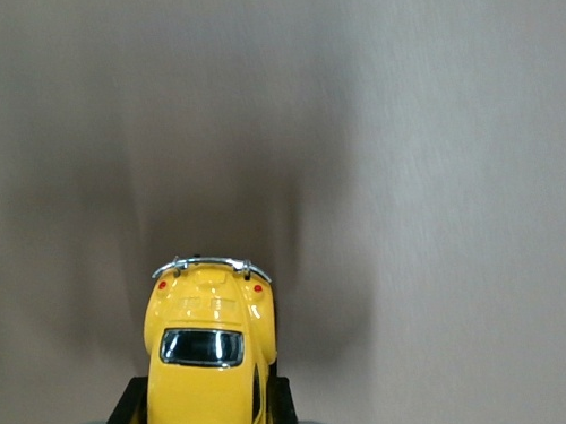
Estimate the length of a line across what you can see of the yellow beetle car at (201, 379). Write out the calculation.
Real span ≈ 3.8 cm
Edge pixels: (148, 379), (266, 379)
Span in pixels = 266 − 148 = 118 px
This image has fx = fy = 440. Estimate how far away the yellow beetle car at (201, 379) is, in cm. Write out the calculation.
Depth = focal length × real span / span in pixels = 440 × 3.8 / 118 = 14.2 cm
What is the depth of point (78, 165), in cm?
15.9
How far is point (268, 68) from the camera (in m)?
0.143
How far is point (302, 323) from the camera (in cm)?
16.3
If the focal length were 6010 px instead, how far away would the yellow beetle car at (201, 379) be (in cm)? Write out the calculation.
Depth = focal length × real span / span in pixels = 6010 × 3.8 / 118 = 193.5 cm
